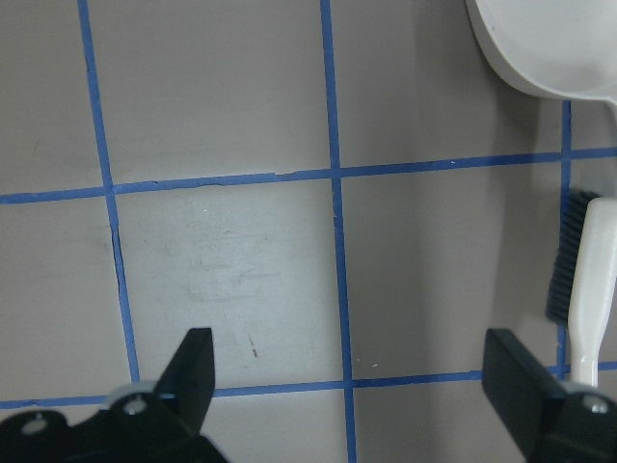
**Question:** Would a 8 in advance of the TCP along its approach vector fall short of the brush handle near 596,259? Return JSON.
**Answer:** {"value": true}

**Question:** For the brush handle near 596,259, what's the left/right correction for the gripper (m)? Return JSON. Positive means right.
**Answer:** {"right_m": 0.247}

